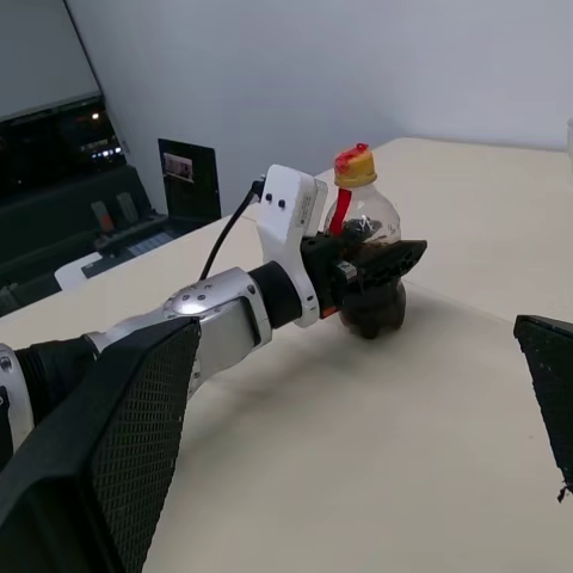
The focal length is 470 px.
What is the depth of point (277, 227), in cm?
32.5
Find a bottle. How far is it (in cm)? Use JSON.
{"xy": [362, 217], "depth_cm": 35.9}
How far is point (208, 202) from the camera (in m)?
0.905
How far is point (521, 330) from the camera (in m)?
0.101
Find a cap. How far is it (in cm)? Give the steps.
Position in the image: (355, 164)
Opposite edges: (334, 170), (373, 162)
Apparent span = √((373 - 334)² + (170 - 162)²) = 40 px
True span ≈ 2.8 cm
Depth = focal length · true span / apparent span = 470 · 2.8 / 40 = 32.9 cm
